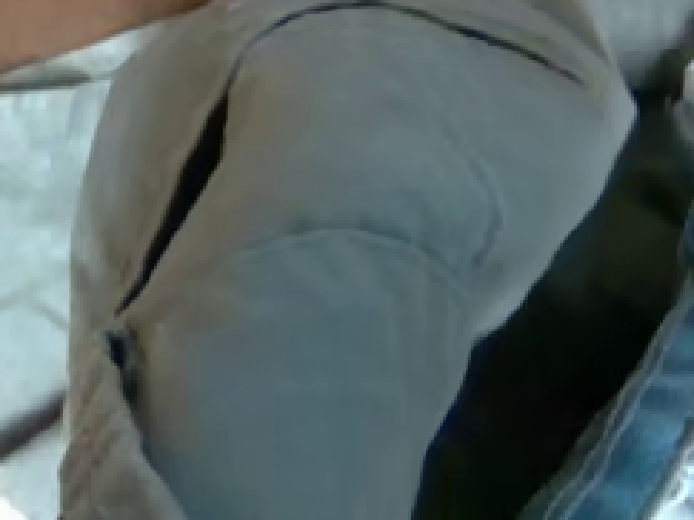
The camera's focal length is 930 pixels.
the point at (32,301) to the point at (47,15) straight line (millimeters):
94
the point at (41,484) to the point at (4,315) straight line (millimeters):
58
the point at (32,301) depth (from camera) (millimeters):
293
